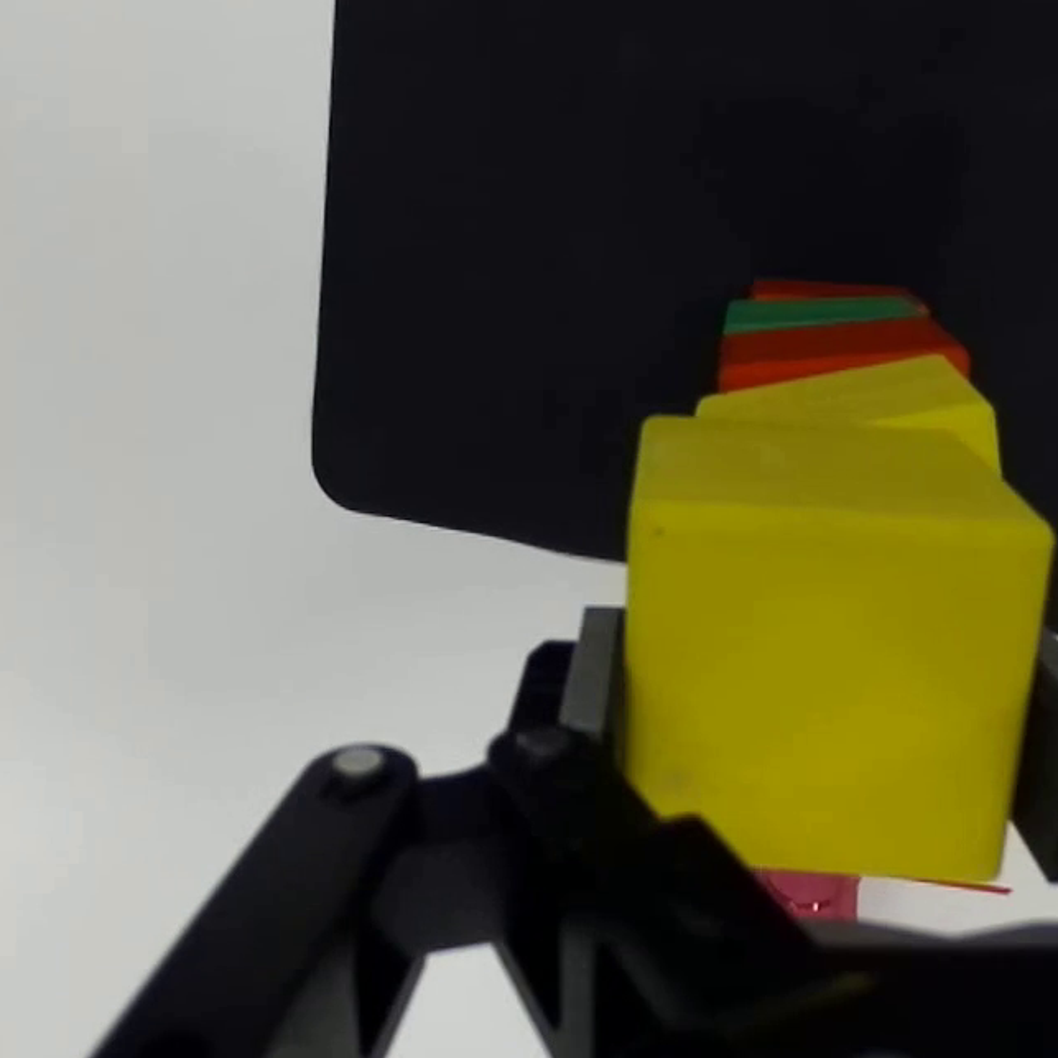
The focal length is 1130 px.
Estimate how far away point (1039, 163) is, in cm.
34.9
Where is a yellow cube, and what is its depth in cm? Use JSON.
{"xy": [839, 548], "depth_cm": 14.1}
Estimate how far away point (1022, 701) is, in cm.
14.5
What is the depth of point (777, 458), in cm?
16.4
